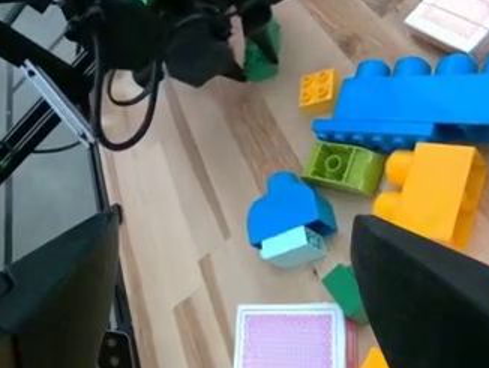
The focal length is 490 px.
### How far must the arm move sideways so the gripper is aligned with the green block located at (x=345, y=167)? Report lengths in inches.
right 4.3 inches

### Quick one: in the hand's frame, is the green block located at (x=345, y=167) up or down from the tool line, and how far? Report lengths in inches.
down 3.6 inches

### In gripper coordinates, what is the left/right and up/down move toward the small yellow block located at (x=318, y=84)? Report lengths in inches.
right 3.9 inches, then down 1.7 inches

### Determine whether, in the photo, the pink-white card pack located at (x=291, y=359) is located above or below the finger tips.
below

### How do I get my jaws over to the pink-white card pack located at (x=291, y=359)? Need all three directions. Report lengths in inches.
right 2.3 inches, then down 8.1 inches, then forward 6.9 inches

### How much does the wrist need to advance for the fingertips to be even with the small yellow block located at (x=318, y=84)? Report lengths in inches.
12.9 inches

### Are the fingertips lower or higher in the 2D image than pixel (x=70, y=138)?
lower

